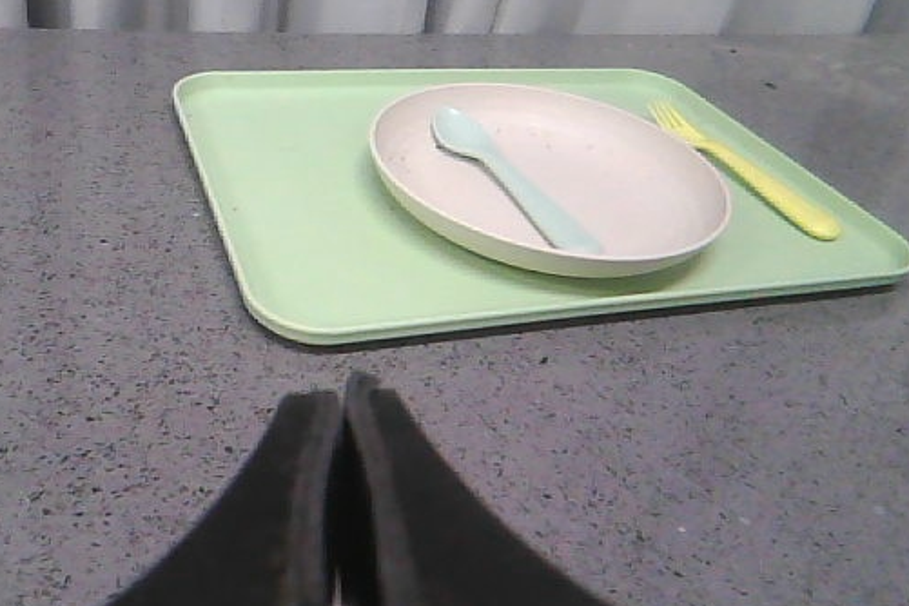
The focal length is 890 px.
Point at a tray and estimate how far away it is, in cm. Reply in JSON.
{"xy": [334, 265], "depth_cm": 43.4}
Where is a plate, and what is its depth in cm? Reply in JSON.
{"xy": [637, 187], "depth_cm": 52.6}
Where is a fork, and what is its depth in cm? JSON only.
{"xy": [819, 224], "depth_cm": 51.6}
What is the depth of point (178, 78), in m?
0.598
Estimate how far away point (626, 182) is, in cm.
53.3
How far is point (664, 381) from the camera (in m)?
0.395
